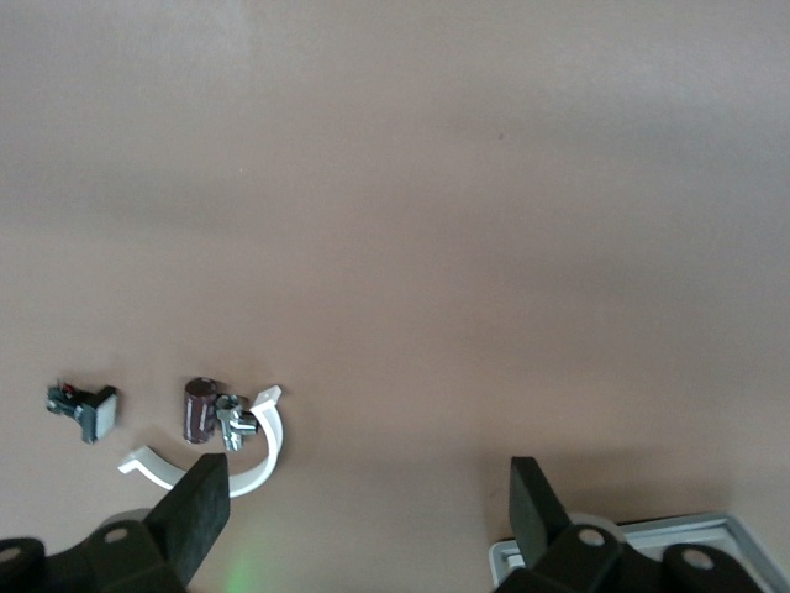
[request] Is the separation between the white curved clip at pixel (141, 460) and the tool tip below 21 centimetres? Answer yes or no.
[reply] no
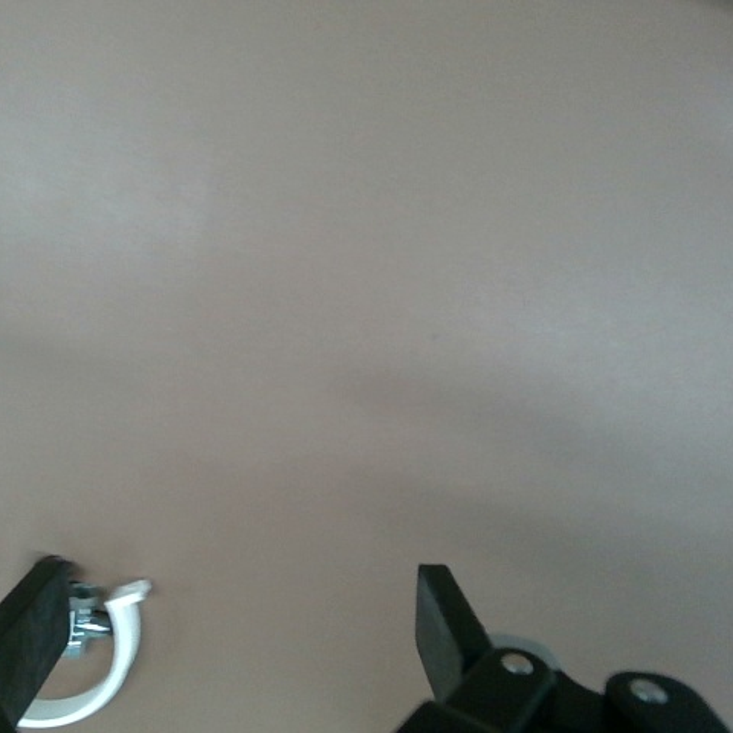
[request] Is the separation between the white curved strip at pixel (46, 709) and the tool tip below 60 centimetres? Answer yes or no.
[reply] yes
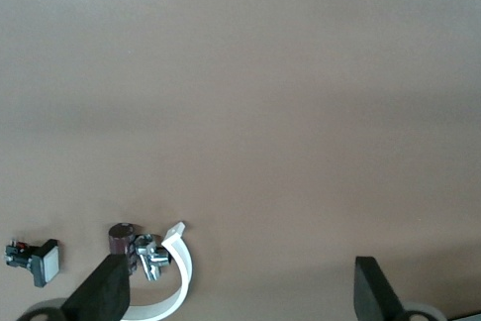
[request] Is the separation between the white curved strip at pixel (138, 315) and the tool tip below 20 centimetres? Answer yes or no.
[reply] no
